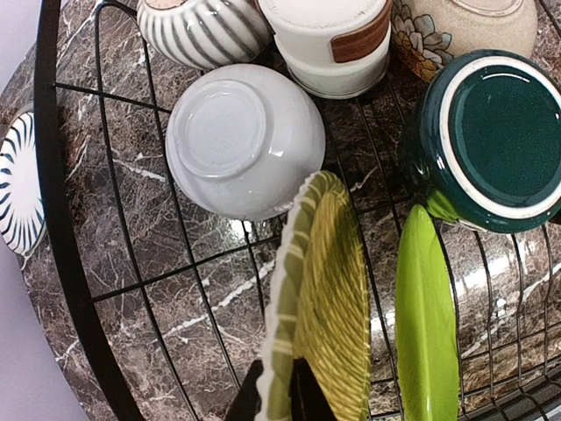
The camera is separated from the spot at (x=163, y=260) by 27 centimetres.
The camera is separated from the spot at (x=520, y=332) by 18 centimetres.
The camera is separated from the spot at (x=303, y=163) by 17 centimetres.
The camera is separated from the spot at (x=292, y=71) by 19 centimetres.
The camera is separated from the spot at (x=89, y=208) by 30 centimetres.
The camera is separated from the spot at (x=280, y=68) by 23 centimetres.
